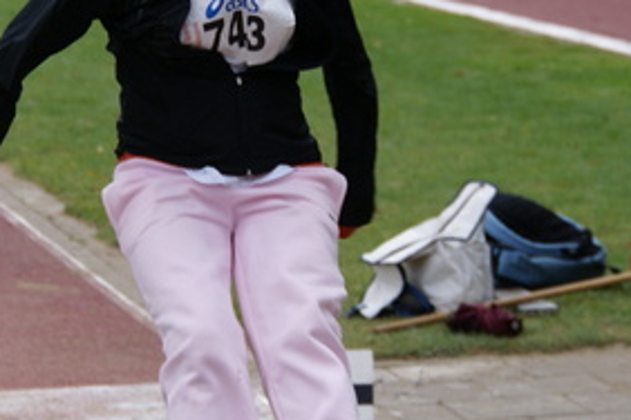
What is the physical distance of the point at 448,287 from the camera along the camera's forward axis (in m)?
8.88

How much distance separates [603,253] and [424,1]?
9921mm

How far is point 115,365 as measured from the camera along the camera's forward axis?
26.7 feet

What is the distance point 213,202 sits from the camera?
200 inches

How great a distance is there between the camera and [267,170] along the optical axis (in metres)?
5.10

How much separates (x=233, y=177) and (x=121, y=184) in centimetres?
26

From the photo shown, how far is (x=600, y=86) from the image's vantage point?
48.1 ft

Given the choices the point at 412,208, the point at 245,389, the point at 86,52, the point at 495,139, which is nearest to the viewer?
the point at 245,389

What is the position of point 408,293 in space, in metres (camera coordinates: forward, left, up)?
(9.05, -0.37, -0.34)

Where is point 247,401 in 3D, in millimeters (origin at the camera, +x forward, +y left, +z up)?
(4859, 148, -416)

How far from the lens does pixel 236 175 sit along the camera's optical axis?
5.08 metres

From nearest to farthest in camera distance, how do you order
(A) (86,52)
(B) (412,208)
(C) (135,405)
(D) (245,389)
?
(D) (245,389)
(C) (135,405)
(B) (412,208)
(A) (86,52)

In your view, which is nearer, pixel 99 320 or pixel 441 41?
pixel 99 320

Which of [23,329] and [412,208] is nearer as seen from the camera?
[23,329]

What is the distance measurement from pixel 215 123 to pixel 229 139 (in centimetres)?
5

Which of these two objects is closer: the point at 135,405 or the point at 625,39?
the point at 135,405

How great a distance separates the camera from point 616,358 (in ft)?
27.5

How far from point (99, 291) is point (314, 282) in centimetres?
443

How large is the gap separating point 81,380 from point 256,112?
3.02m

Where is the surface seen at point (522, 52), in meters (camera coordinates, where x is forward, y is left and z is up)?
(16.18, -1.49, 1.14)

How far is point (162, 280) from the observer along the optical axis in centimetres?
492

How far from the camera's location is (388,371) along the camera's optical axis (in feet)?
26.7

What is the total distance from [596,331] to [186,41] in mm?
4024
